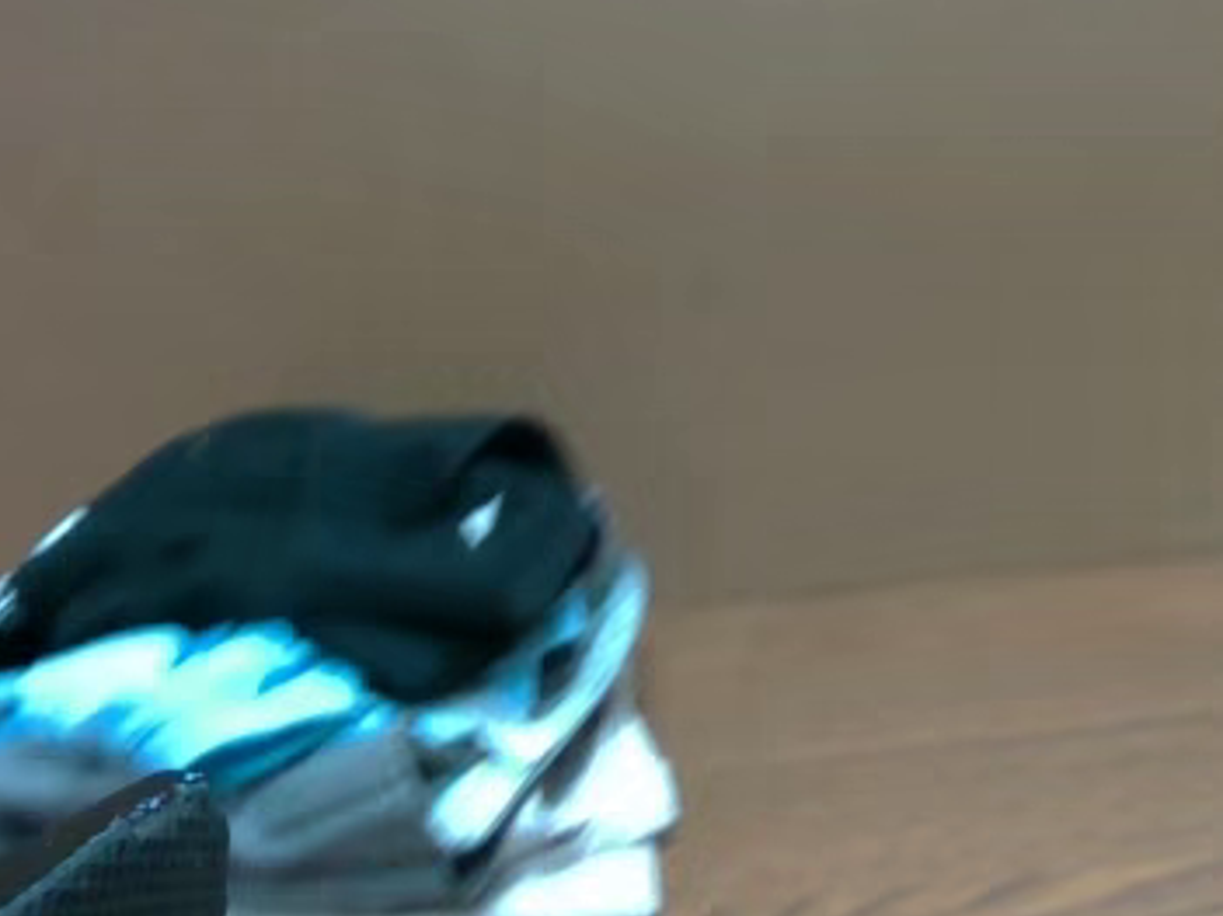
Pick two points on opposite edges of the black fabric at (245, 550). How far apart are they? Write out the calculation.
Real size ≈ 19.5 cm
Opposite edges: (57, 543), (583, 563)
Size in pixels = √((583 - 57)² + (563 - 543)²) = 526 px
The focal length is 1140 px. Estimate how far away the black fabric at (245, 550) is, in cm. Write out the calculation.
Distance = focal length × real size / size in pixels = 1140 × 19.5 / 526 = 42.3 cm
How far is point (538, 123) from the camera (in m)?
0.545
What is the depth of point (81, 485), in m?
0.600
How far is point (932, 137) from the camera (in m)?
0.560
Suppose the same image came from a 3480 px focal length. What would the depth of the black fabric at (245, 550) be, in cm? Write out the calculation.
Distance = focal length × real size / size in pixels = 3480 × 19.5 / 526 = 129.0 cm
